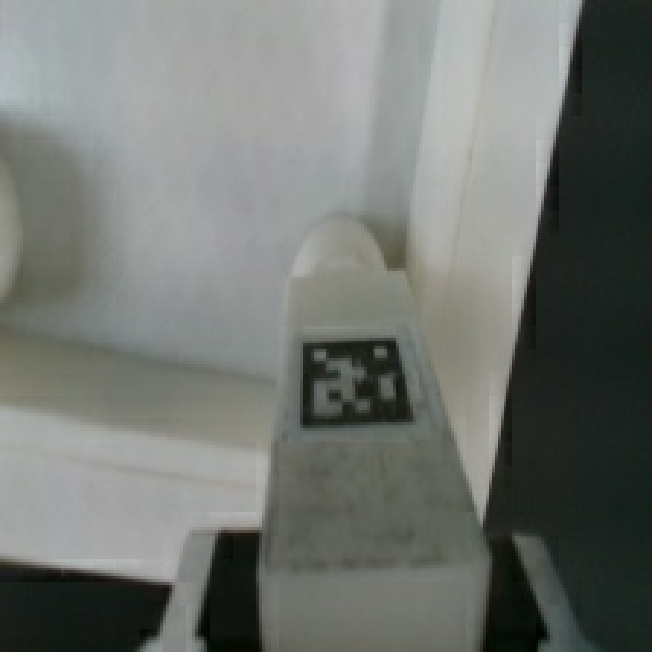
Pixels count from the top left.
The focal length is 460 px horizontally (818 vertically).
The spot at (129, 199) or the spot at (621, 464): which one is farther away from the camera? The spot at (621, 464)
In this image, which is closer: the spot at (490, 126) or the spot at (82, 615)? The spot at (490, 126)
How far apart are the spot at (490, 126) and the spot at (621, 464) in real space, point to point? 10.4 centimeters
